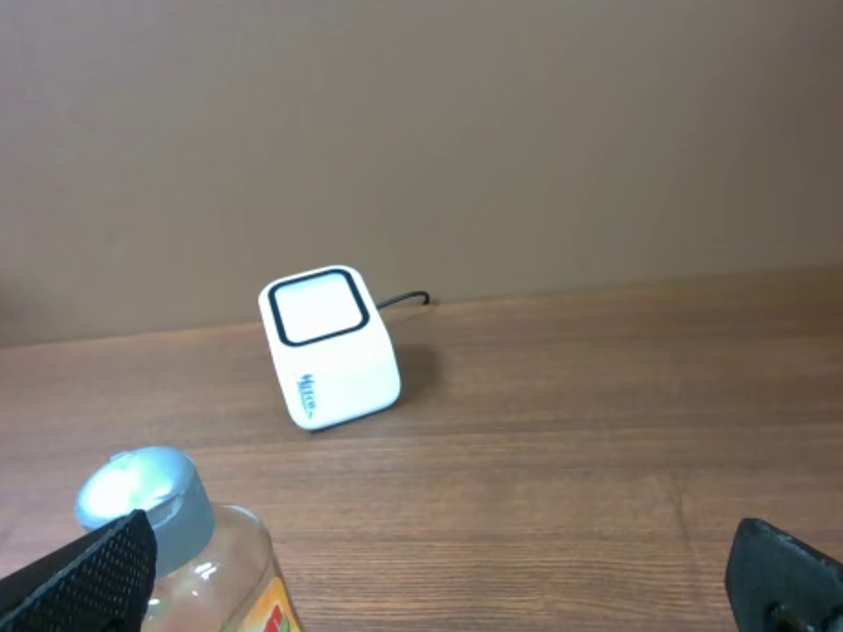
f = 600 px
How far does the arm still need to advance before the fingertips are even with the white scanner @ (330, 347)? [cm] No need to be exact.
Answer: 33 cm.
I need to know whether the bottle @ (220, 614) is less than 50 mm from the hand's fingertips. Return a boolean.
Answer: False
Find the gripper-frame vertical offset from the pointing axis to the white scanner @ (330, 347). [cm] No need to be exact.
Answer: Down 13 cm.
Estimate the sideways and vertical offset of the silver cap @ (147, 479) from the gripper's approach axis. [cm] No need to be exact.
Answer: Left 8 cm; down 3 cm.
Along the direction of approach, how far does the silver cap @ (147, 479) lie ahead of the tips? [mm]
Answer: 56 mm.
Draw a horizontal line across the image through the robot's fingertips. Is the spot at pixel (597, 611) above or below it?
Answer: Below.
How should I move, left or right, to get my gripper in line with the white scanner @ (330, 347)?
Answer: Left.
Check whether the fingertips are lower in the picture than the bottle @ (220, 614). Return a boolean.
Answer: False.
